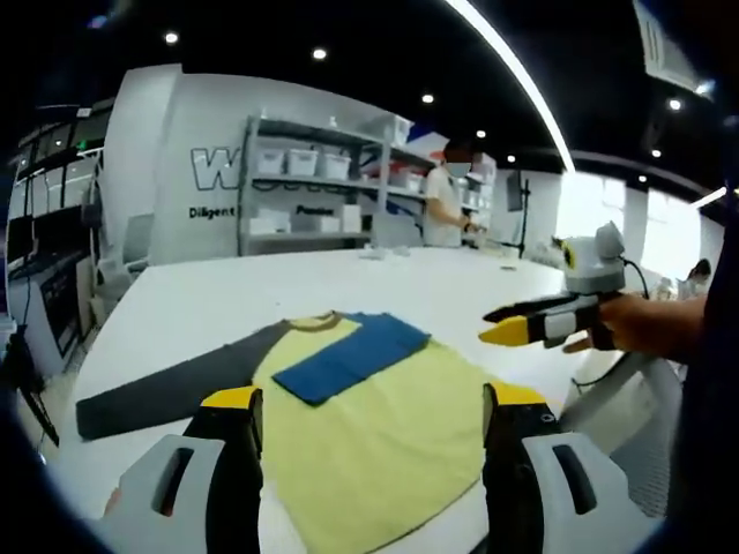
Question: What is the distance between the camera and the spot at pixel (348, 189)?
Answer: 10.3 feet

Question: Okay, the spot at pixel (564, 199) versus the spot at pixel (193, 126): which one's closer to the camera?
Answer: the spot at pixel (193, 126)

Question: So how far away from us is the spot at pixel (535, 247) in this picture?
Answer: 9.2 feet

